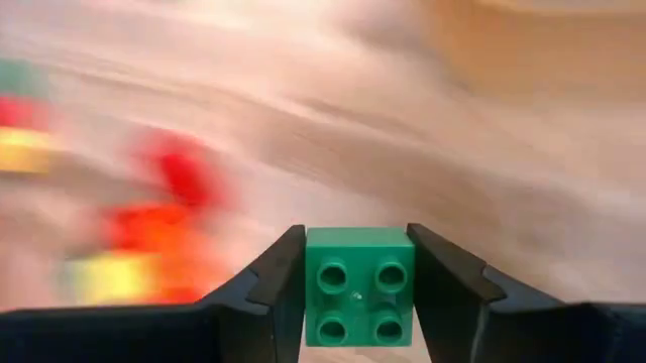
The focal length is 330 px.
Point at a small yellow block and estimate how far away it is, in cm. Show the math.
Location: (25, 144)
Edge pixels: (26, 130), (26, 171)
Span in the image = 171 - 130 = 41 px
Actual span ~ 4.0 cm
Distance from the camera = focal length * actual span / span in the image = 330 * 4.0 / 41 = 32.2 cm
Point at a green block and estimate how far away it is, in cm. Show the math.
Location: (21, 79)
Edge pixels: (23, 62), (23, 96)
Span in the image = 96 - 62 = 34 px
Actual span ~ 3.5 cm
Distance from the camera = focal length * actual span / span in the image = 330 * 3.5 / 34 = 34.0 cm
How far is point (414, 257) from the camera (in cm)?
9.0
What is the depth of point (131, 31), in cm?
27.5
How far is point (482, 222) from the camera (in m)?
0.18
